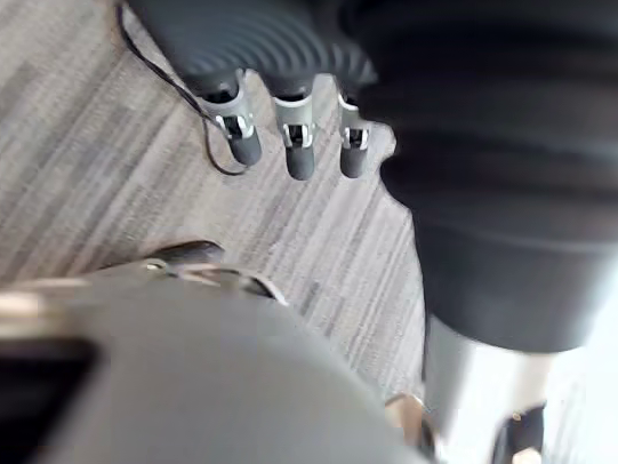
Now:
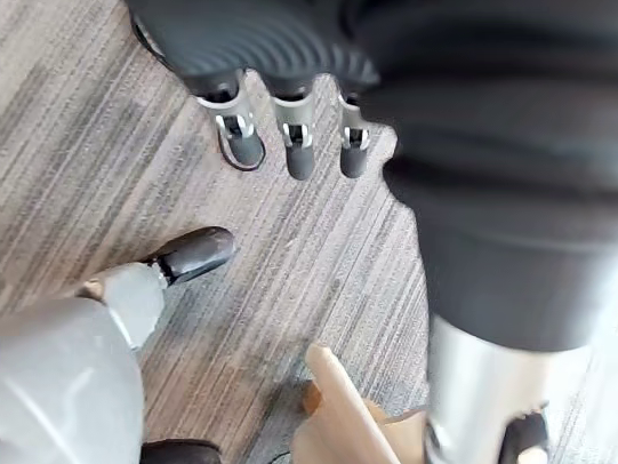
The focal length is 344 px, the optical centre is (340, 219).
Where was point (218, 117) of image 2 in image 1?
on the gripper
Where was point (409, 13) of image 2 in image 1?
on the gripper
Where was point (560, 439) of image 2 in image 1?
hidden
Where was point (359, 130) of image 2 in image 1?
on the gripper
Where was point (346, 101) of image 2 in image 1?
on the gripper
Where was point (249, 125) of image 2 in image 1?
on the gripper
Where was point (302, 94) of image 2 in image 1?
on the gripper
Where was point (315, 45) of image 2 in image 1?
on the gripper
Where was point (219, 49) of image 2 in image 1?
on the gripper
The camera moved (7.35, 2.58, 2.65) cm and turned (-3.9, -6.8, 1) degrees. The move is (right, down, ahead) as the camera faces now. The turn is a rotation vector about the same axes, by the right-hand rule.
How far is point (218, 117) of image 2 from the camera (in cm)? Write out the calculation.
Same point in image 1: it moves with the camera, so can't triangulate
Estimated depth ≈ 14.4 cm
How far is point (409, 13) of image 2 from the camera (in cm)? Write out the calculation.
Same point in image 1: it moves with the camera, so can't triangulate
Estimated depth ≈ 5.5 cm
